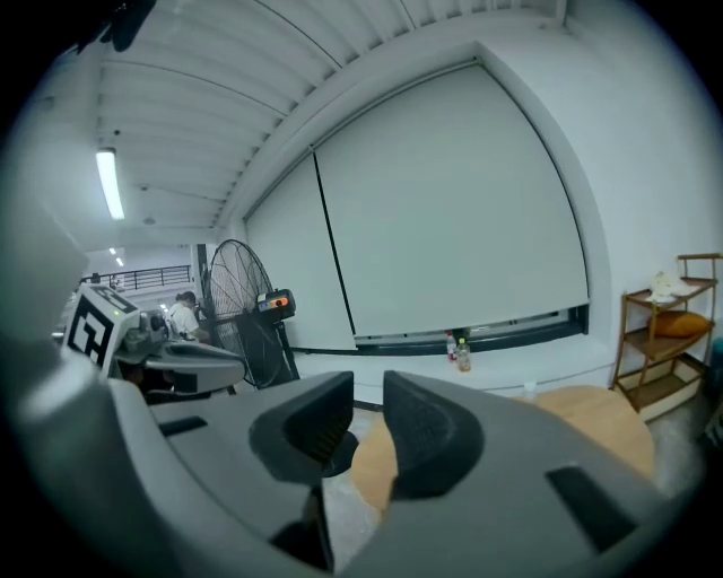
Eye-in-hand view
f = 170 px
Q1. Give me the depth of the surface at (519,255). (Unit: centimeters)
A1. 79.3 centimeters

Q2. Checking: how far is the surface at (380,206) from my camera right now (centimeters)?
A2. 118.9 centimeters

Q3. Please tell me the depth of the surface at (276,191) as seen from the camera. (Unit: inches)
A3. 72.1 inches

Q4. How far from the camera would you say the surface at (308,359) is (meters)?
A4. 1.867 meters

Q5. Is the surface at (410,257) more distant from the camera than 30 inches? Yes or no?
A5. yes

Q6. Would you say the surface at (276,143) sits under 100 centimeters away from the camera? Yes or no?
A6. no

